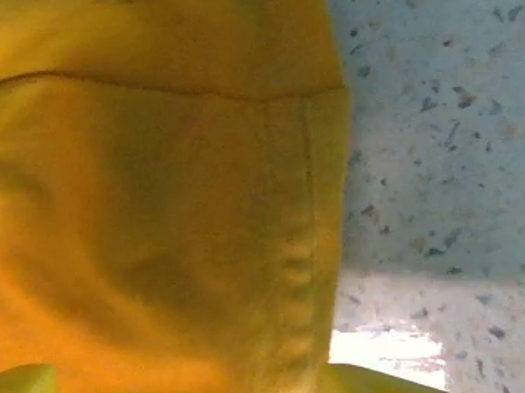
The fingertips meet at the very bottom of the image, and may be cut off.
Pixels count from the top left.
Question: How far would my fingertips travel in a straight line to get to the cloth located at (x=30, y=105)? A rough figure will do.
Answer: About 6 centimetres.

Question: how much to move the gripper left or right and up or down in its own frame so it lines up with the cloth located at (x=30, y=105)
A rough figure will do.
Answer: Left 3 centimetres, up 4 centimetres.

